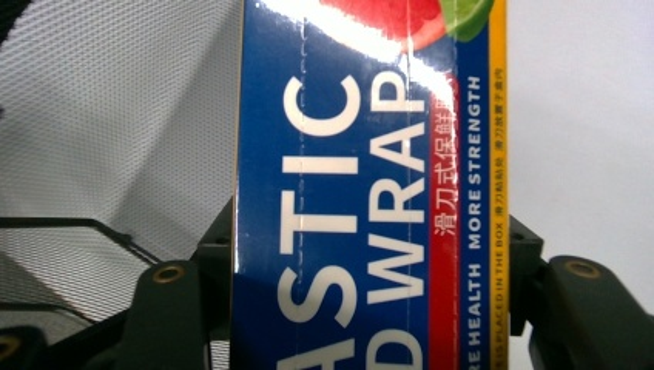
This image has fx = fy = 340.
How much more distant than the spot at pixel 338,261 is the spot at pixel 117,262?
Answer: 8.1 inches.
Please identify which of the spot at pixel 628,26 and the spot at pixel 389,302 is nearest the camera.
Answer: The spot at pixel 389,302.
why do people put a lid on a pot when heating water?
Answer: To make it boil faster
What depth does the camera see the box at 363,191 at?
Answer: 2.6 inches.
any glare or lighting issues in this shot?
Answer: Yes, there's bright glare on the shiny packaging near the top, but the big lettering is still readable.
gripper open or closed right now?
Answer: Open, with the box between its jaws
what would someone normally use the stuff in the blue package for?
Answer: It's cling wrap, normally used to cover food and keep it fresh.
